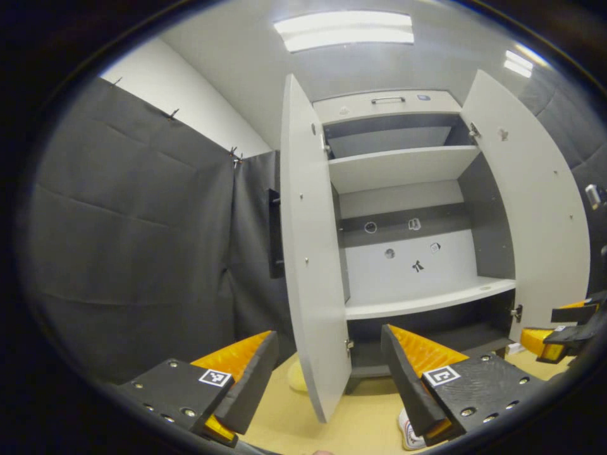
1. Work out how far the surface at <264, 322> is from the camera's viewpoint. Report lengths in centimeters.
51.6
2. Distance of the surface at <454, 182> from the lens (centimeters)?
33.4
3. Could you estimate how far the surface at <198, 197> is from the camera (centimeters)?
68.3
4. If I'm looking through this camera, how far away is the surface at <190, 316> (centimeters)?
54.5
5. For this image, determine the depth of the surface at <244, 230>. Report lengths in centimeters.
60.3
